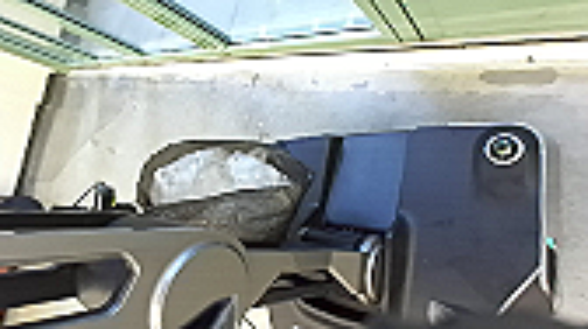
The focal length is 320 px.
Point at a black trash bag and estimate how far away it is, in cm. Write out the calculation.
Pixel: (250, 211)
Opposite edges: (145, 166), (295, 203)
Size in pixels = √((295 − 145)² + (203 − 166)²) = 154 px
Real size ≈ 26.9 cm
Distance = focal length × real size / size in pixels = 320 × 26.9 / 154 = 55.9 cm
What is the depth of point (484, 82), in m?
0.789
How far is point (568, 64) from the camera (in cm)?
69.3
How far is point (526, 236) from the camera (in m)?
0.524
